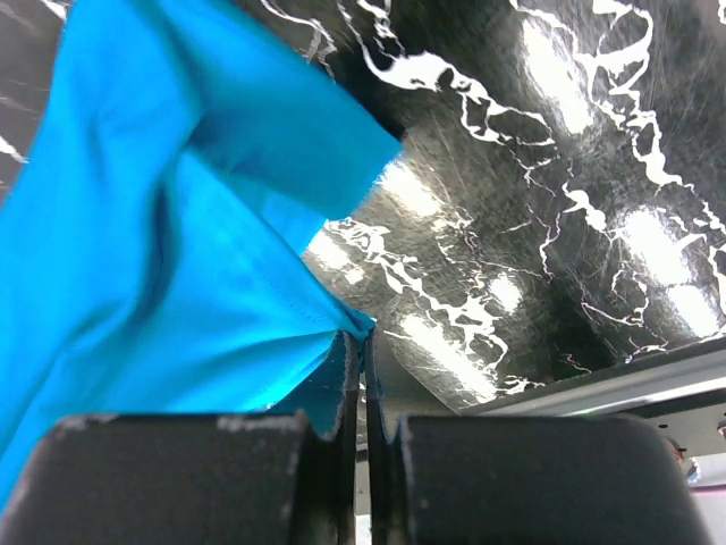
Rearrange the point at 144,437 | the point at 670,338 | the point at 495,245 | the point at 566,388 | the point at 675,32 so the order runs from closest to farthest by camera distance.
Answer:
the point at 144,437, the point at 675,32, the point at 495,245, the point at 670,338, the point at 566,388

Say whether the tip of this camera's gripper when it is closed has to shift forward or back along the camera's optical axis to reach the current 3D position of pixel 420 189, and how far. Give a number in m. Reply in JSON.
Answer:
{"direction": "forward", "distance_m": 0.075}

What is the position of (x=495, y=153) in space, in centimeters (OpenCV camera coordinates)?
(5.9, -5.7, 20.4)

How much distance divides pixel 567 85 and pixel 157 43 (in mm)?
176

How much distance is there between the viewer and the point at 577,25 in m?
0.164

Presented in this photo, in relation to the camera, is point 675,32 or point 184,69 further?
point 184,69

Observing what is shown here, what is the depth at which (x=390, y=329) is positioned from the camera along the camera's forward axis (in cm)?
30.7

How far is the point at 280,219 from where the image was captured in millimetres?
245

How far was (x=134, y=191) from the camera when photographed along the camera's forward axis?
0.222 m

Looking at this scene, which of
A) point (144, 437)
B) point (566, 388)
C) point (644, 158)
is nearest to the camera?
point (144, 437)

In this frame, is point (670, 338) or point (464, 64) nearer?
point (464, 64)

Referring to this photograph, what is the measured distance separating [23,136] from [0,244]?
0.204 ft

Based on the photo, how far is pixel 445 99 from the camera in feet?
0.627

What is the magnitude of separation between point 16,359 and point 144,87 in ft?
0.628

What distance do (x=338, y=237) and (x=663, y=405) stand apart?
0.258 m

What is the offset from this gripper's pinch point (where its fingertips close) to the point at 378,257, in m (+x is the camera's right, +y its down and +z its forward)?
(0.008, -0.031, 0.112)

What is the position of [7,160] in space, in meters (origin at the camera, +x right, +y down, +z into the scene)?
(-0.211, -0.068, 0.258)

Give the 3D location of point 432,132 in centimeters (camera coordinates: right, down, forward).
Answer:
(3.0, -6.6, 20.2)

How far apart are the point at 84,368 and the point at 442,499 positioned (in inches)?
11.92

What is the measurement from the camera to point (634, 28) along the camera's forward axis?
0.529 feet

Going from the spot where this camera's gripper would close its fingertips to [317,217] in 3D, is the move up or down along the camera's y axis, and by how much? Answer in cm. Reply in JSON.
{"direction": "up", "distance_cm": 5.2}

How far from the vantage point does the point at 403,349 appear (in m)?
0.319

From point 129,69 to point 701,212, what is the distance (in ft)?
0.896

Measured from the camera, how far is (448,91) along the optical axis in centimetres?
18.8

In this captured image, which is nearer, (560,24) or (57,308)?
(560,24)

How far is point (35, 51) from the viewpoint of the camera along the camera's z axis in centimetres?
20.7

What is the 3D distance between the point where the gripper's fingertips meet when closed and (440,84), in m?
0.113
